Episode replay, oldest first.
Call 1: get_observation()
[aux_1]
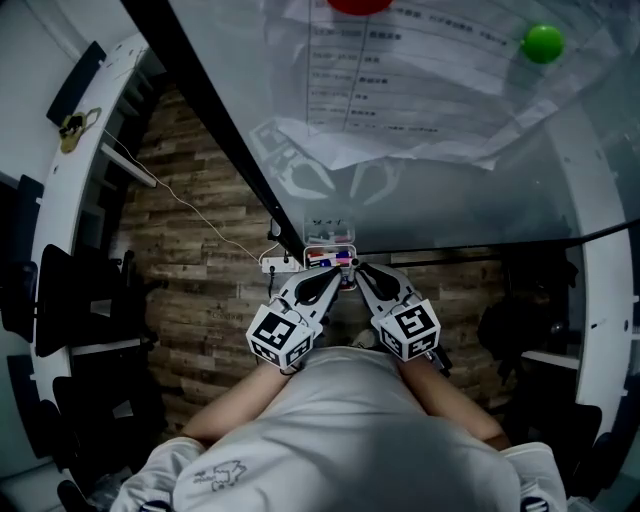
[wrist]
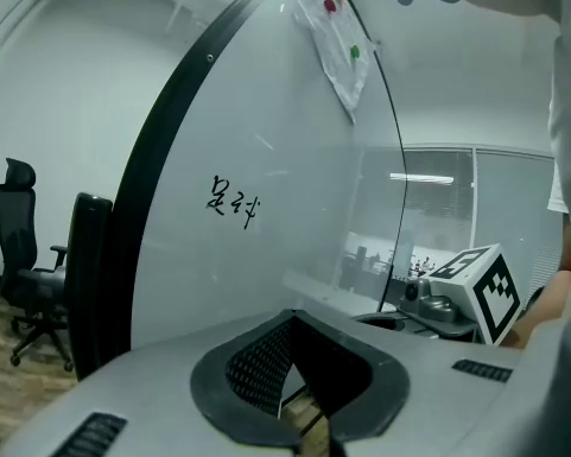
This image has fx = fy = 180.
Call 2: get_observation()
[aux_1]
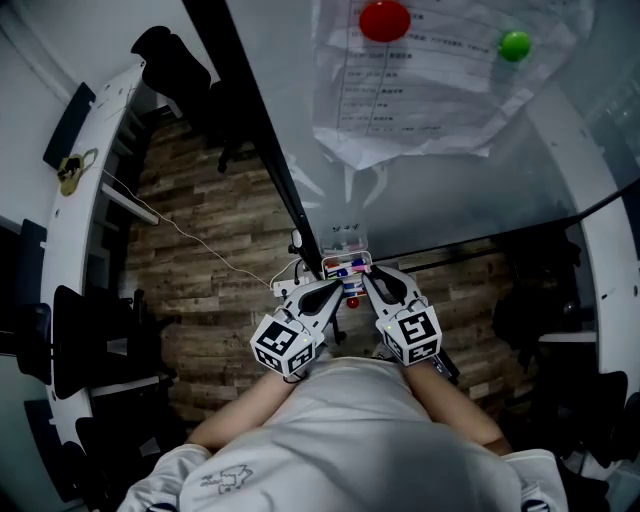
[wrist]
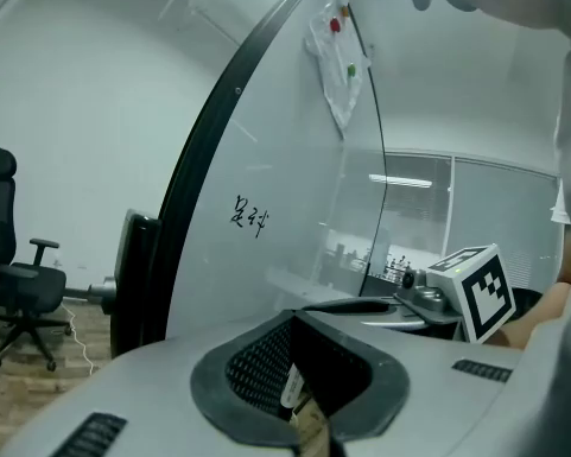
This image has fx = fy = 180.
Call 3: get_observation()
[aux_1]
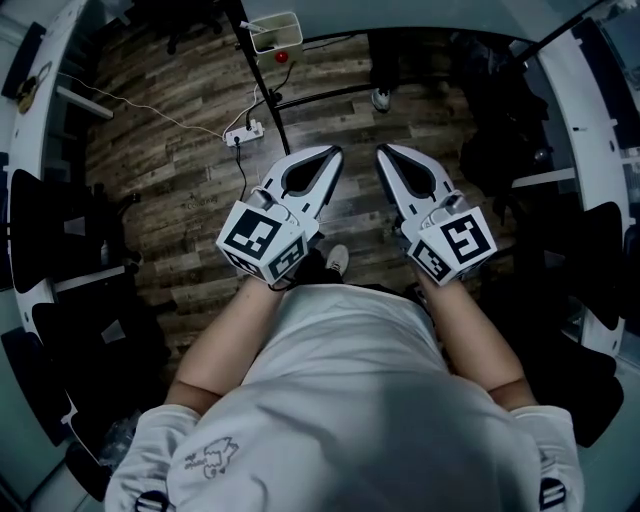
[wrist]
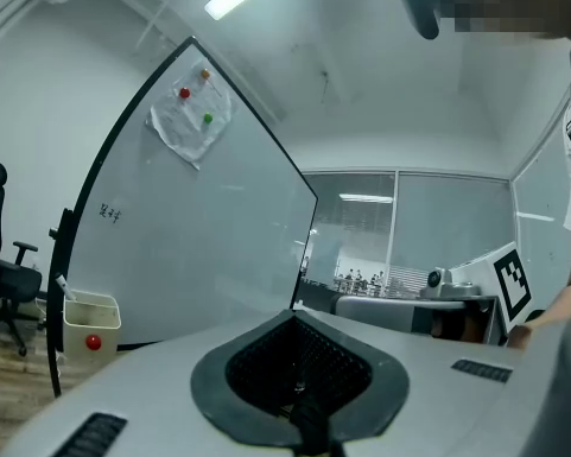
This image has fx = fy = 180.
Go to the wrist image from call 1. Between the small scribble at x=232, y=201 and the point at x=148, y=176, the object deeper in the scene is the small scribble at x=232, y=201.
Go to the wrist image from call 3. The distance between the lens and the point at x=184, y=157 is 44.4 cm.
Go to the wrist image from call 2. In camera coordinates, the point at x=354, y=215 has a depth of 50.7 cm.
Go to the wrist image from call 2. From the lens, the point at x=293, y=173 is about 21.3 cm away.
